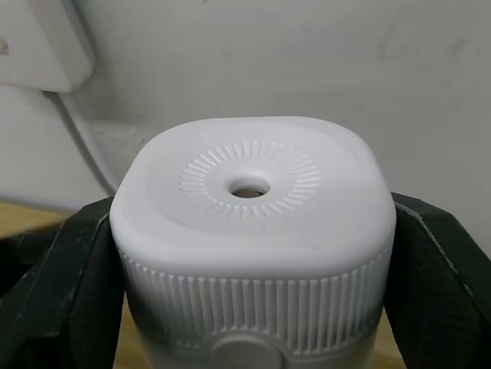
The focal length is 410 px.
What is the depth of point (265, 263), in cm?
6.6
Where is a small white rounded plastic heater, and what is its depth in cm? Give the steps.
Location: (252, 225)
Edges: (123, 261), (389, 261)
Apparent size = 389 - 123 = 266 px
Real size ≈ 4.8 cm
Depth = focal length · real size / apparent size = 410 · 4.8 / 266 = 7.4 cm
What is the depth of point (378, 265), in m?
0.071
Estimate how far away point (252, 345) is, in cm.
7.2
